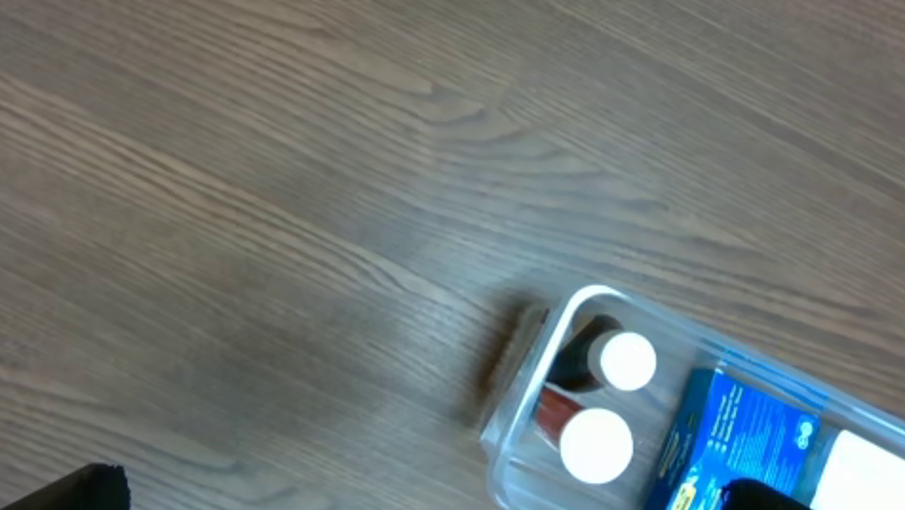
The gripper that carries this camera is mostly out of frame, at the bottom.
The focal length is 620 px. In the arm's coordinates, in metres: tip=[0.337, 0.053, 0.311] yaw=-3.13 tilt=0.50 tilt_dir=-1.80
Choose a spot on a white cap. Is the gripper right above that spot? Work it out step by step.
White cap: pixel (597, 440)
Going straight down, the gripper lands at: (359, 347)
Offset right in the image ≈ 0.106 m
Offset up in the image ≈ -0.032 m
Image right, in the arm's axes = (cos(yaw), sin(yaw)) = (cos(-3.13), sin(-3.13)) = (-1.000, -0.012)
Image up, in the arm's axes = (-sin(yaw), cos(yaw)) = (0.012, -1.000)
Move = offset right × image right + offset up × image up = 0.106 × (-1.000, -0.012) + (-0.032) × (0.012, -1.000) = (-0.106, 0.031) m
Target = tip + move = (0.337, 0.053) + (-0.106, 0.031) = (0.231, 0.084) m
Distance to move = √((-0.106)² + 0.031²) = 0.110 m
Lined up (within 0.02 m)? 0.110 ≥ 0.02, so no
